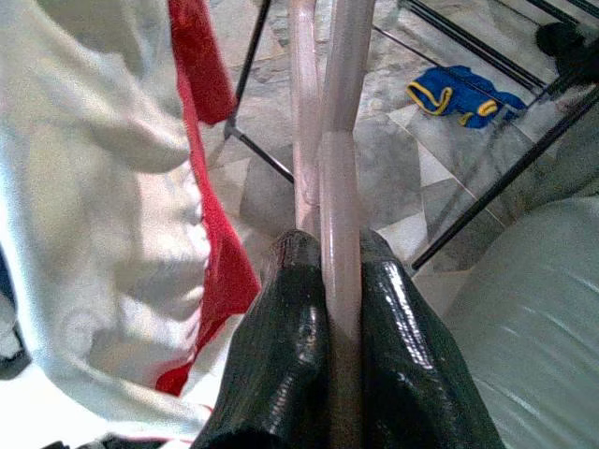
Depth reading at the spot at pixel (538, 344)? 34.0 centimetres
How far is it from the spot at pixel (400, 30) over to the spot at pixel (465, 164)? 43.2 centimetres
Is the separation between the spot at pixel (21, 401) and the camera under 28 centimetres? No
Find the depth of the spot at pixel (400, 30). 103.7 centimetres
